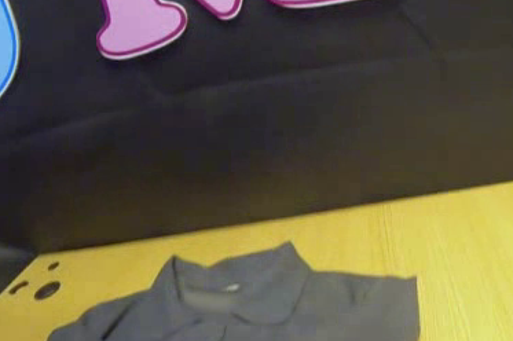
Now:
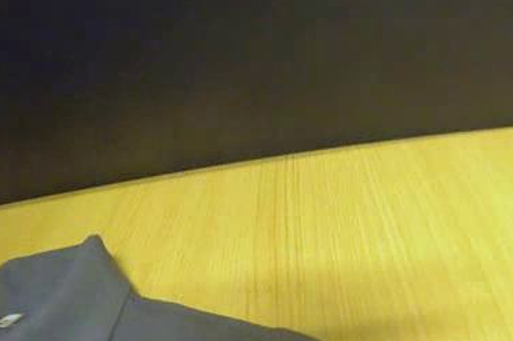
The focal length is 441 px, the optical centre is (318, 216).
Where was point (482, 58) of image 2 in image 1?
[490, 144]
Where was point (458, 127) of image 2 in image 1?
[483, 182]
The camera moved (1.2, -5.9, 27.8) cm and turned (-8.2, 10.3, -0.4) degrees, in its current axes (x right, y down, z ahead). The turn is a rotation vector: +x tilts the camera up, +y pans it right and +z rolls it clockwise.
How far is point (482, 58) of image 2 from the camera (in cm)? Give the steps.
In image 1: (490, 144)
Lens distortion: too large to triangulate
Estimated depth: about 28.2 cm
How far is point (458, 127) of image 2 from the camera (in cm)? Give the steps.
In image 1: (483, 182)
Lens distortion: too large to triangulate
Estimated depth: about 33.8 cm
